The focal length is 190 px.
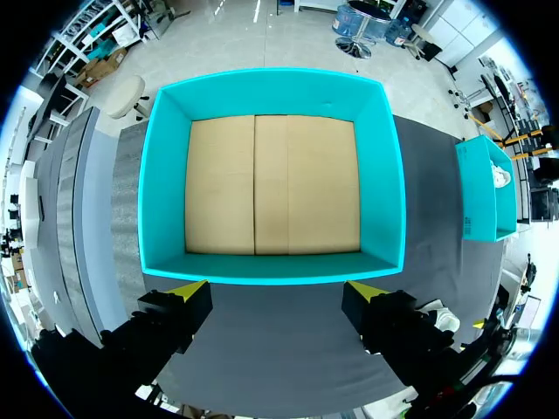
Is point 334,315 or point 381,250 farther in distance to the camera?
point 334,315

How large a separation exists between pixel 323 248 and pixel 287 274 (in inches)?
5.33

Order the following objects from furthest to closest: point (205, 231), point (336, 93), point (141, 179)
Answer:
point (205, 231), point (336, 93), point (141, 179)

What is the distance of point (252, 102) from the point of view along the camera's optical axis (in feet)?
0.967

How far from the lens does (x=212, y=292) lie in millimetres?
345

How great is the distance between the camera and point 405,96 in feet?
1.163

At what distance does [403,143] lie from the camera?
35.0 cm

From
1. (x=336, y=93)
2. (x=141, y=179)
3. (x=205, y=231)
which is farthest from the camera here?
(x=205, y=231)

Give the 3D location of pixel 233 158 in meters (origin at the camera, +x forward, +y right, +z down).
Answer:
(0.339, -0.086, -0.107)

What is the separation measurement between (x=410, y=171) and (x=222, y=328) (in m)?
0.567

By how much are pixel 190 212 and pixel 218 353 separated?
352mm

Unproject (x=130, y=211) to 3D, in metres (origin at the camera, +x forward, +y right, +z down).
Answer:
(0.345, -0.360, -0.006)

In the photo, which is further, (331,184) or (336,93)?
(331,184)

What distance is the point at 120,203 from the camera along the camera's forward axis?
345 mm

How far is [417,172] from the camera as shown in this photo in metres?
0.349

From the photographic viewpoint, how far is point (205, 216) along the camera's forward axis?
1.110ft

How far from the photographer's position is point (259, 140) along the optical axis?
0.341 metres

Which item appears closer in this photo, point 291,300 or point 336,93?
point 336,93

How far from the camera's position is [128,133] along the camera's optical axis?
34.6cm

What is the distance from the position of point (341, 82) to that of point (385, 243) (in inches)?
10.37

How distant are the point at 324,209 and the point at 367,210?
8.2 centimetres

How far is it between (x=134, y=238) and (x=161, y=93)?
330 millimetres

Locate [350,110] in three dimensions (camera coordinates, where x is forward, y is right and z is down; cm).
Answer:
(30.2, 14.3, -20.4)
